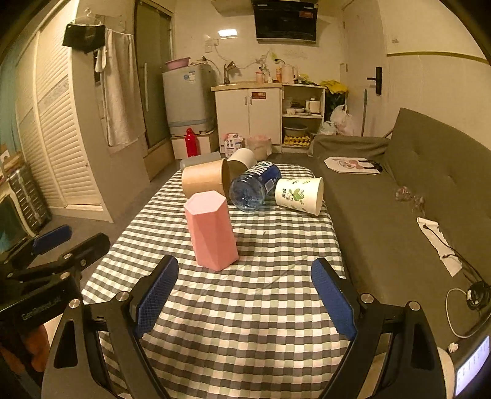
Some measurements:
Which way would a fan aimed from the white cup at [300, 194] at the brown paper cup at [210, 176] push the air, right or left as seen by the camera?
left
After rotating the image 360 degrees, does the brown paper cup at [210, 176] appear to the left of the white cup at [300, 194]?
yes
